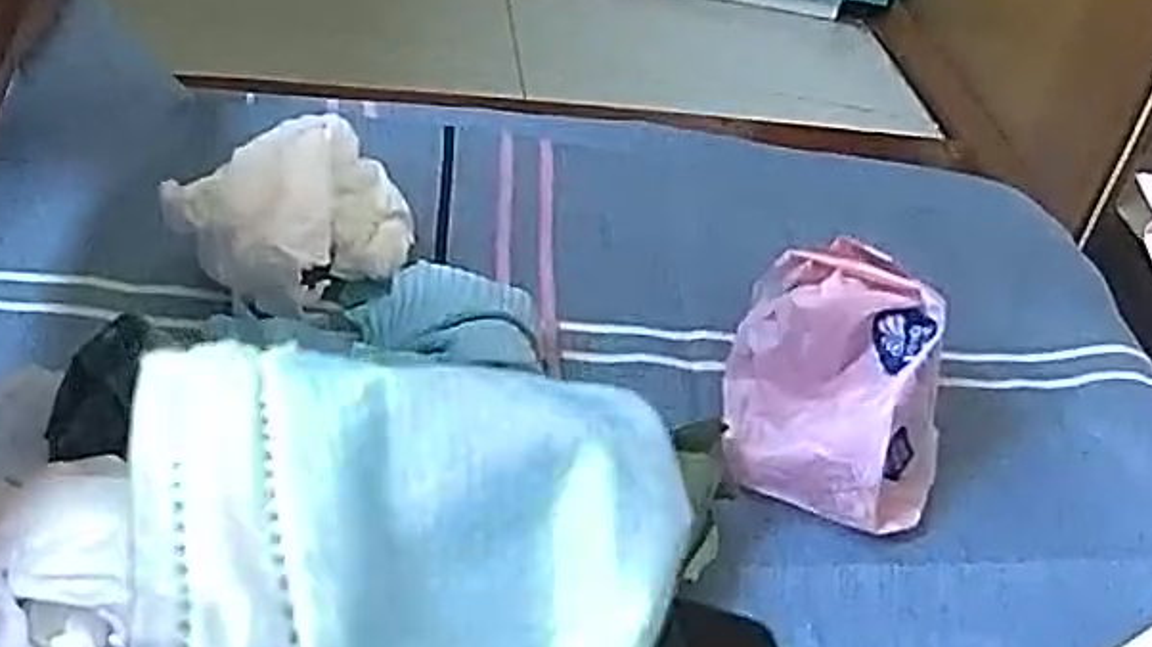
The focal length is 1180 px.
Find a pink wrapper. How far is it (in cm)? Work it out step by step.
Pixel: (837, 339)
Endpoints: (824, 515), (843, 240)
Size in pixels = √((843 - 824)² + (515 - 240)²) = 276 px
Actual size ≈ 7.6 cm
Depth = focal length · actual size / size in pixels = 1180 · 7.6 / 276 = 32.5 cm
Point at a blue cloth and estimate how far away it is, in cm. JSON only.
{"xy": [400, 582], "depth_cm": 8.4}
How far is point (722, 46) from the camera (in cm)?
159.2
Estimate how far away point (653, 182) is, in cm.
42.2
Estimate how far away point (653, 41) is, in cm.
156.6
